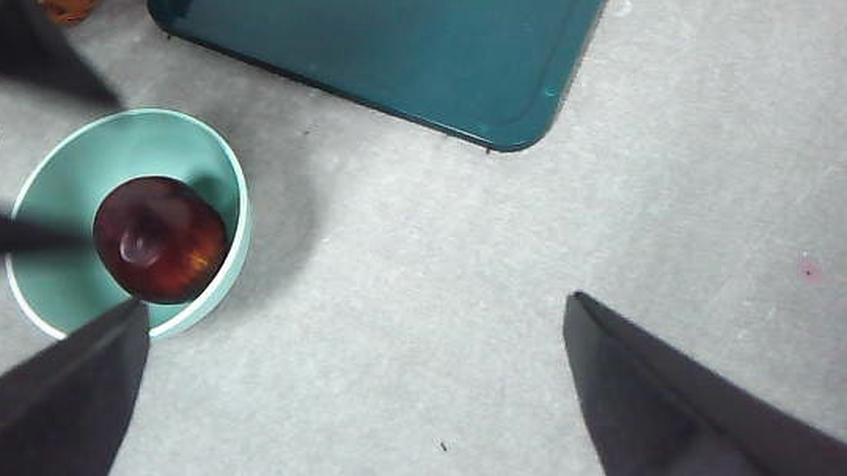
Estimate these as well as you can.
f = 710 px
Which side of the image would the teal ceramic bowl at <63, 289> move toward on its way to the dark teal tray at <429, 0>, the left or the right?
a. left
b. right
b. right
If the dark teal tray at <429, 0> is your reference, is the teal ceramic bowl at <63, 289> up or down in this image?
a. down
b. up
a. down
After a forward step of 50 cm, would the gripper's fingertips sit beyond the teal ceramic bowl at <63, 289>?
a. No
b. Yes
b. Yes
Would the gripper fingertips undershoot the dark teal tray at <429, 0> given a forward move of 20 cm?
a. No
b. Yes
b. Yes
